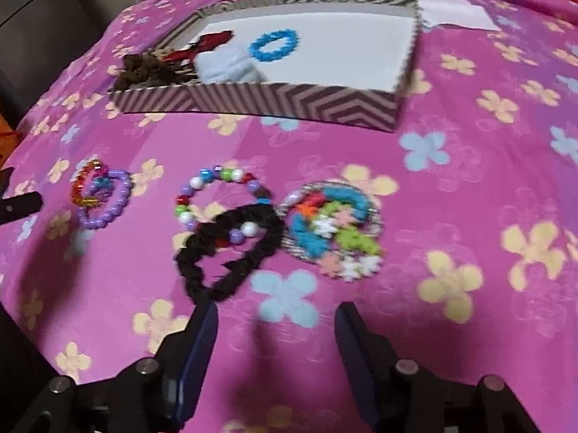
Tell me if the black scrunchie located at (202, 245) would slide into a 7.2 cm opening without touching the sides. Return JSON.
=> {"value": true}
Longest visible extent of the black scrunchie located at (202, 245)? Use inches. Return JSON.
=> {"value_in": 2.9}
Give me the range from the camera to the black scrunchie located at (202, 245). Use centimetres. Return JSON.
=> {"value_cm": 18.4}
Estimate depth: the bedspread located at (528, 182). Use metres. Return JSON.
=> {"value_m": 0.150}
